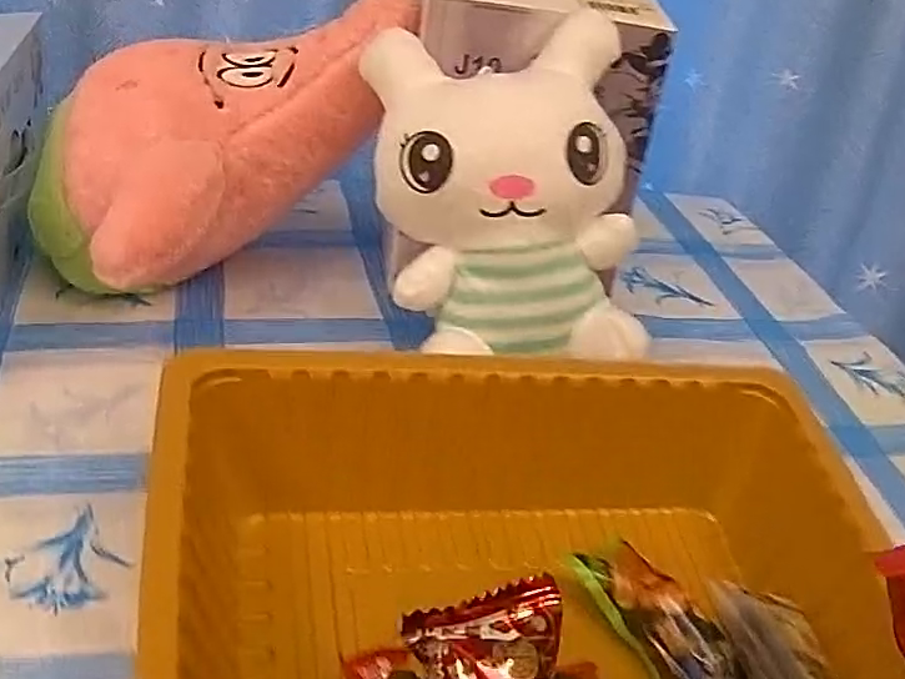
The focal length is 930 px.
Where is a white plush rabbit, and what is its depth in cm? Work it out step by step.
Pixel: (503, 170)
Endpoints: (380, 206), (622, 182)
Size in pixels = sqrt((622 - 380)^2 + (206 - 182)^2) = 243 px
True size ≈ 11.9 cm
Distance = focal length * true size / size in pixels = 930 * 11.9 / 243 = 45.5 cm
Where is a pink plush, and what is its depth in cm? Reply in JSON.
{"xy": [177, 147], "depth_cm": 43.8}
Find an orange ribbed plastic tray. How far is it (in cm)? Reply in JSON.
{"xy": [323, 497], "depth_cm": 38.6}
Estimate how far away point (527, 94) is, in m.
0.418
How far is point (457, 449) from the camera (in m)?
0.389
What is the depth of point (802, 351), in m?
0.576
